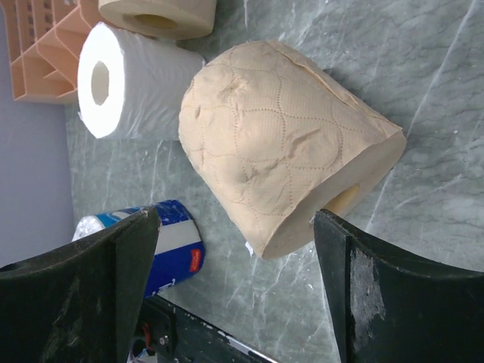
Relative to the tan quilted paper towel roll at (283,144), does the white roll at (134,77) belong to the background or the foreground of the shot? the background
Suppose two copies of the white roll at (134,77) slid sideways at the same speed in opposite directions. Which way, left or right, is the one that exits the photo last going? right
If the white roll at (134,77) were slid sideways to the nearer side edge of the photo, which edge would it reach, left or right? left
